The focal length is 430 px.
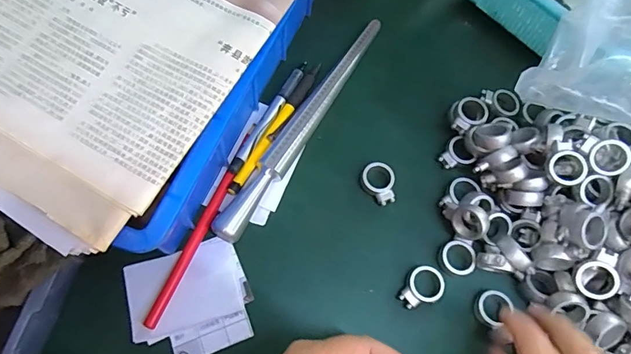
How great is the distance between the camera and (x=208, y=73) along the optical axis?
249 millimetres

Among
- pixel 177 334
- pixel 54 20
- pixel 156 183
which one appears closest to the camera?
pixel 156 183

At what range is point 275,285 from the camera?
0.315 m

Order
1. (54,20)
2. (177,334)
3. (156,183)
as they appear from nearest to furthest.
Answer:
(156,183)
(54,20)
(177,334)

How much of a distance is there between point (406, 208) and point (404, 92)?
109mm

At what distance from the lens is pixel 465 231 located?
12.86 inches

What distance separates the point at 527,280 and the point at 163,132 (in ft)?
0.899

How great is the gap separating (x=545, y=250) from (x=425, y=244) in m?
0.082

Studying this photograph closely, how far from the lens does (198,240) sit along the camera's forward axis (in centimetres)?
31.4

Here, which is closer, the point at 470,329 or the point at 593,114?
the point at 470,329

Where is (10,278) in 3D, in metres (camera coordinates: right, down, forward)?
(-0.174, 0.058, 0.240)

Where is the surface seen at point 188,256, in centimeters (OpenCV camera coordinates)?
(-9.2, 5.7, 31.0)

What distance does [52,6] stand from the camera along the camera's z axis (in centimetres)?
25.6

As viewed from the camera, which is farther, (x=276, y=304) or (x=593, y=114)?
(x=593, y=114)

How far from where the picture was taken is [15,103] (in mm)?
238

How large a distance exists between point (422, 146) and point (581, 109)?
0.136 m

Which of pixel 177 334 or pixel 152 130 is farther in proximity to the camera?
pixel 177 334

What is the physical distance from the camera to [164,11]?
260 mm

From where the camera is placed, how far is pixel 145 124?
24.0 centimetres

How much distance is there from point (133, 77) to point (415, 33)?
26.6 cm

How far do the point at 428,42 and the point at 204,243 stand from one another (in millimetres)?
272

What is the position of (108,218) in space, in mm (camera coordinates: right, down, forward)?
(-110, 22, 224)

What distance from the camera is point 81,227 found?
0.221 metres
